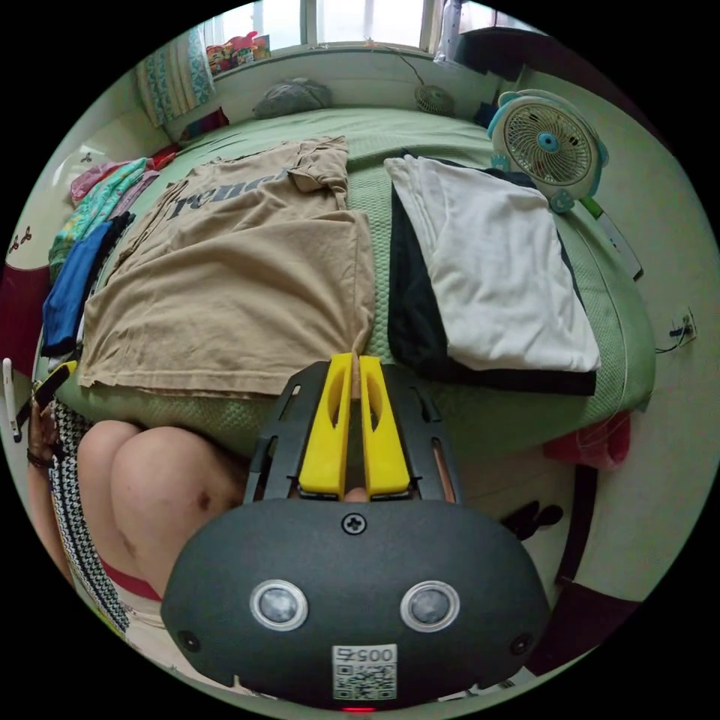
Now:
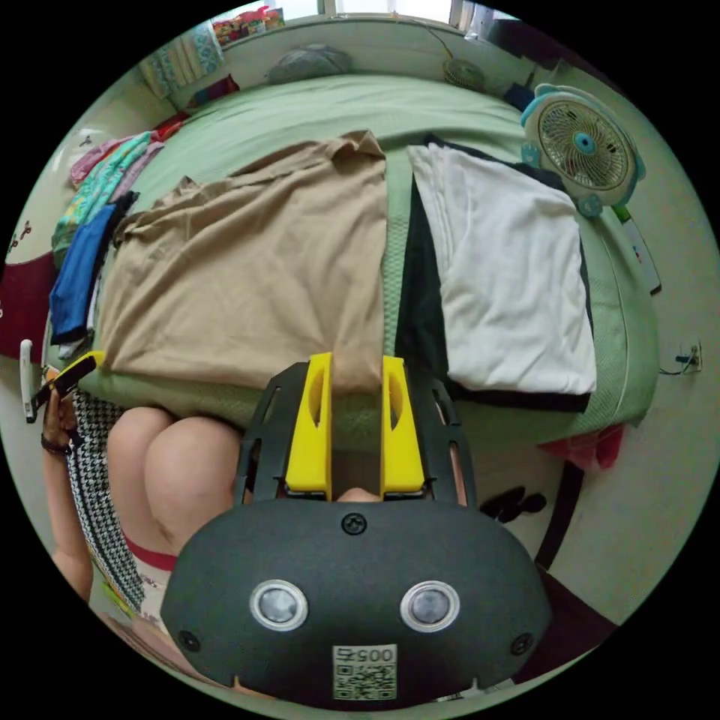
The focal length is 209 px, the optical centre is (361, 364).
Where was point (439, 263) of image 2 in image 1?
[424, 251]
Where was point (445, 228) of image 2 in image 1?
[425, 221]
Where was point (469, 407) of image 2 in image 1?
[474, 394]
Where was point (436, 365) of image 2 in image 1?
[433, 343]
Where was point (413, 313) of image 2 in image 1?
[403, 298]
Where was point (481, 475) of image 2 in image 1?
[492, 494]
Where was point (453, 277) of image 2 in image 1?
[439, 258]
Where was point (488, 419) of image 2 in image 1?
[498, 409]
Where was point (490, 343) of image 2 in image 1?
[487, 318]
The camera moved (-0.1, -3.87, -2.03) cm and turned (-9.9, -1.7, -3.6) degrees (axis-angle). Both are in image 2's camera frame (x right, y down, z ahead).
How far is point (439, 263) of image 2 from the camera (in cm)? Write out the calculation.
Match in image 1: (424, 251)
Lens distortion: too large to triangulate
Depth by eye ≈ 18.2 cm
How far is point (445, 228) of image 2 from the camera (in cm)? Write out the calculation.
Match in image 1: (425, 221)
Lens distortion: too large to triangulate
Depth by eye ≈ 17.8 cm
